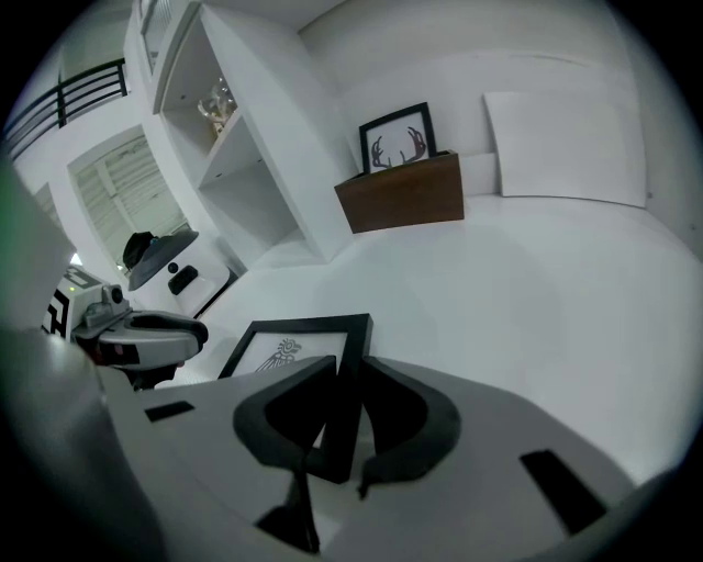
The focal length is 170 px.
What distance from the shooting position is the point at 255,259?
417mm

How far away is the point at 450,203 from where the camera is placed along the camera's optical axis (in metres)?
0.209

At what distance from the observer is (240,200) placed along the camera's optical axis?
1.192 ft

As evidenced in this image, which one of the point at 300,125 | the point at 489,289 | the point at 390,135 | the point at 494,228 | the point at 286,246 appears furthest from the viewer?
the point at 286,246

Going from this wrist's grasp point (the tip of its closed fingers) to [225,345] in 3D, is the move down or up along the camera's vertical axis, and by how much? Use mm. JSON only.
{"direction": "down", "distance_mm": 45}

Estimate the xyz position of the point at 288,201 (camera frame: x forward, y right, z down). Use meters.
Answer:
(0.205, -0.086, -0.103)

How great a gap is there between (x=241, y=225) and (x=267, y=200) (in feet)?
0.378

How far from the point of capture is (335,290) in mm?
201

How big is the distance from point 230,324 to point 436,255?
0.323 metres

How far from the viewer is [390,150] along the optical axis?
27.6 centimetres

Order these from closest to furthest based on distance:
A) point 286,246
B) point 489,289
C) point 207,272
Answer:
point 489,289 < point 286,246 < point 207,272

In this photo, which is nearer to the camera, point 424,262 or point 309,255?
point 424,262

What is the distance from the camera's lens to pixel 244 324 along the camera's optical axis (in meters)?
0.219

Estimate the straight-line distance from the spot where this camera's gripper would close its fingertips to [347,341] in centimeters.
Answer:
2.4

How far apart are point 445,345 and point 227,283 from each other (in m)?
1.074

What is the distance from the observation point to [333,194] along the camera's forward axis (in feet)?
0.889

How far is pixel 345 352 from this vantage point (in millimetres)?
123

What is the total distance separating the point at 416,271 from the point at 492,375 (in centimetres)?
12.0

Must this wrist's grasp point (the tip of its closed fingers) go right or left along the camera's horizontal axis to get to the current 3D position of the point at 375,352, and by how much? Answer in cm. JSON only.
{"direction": "right", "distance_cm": 2.5}

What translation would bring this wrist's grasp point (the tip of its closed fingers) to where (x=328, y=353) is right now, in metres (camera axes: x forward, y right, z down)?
(0.025, -0.012, 0.012)

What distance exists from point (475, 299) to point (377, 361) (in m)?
0.096

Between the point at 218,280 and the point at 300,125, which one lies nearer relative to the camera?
the point at 300,125

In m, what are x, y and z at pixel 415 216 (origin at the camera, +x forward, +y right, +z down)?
(0.246, 0.101, -0.096)

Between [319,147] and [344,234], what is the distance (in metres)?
0.159

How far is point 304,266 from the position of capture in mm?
289

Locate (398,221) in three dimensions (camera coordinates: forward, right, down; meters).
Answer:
(0.264, 0.077, -0.094)

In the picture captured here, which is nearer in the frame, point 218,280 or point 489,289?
point 489,289
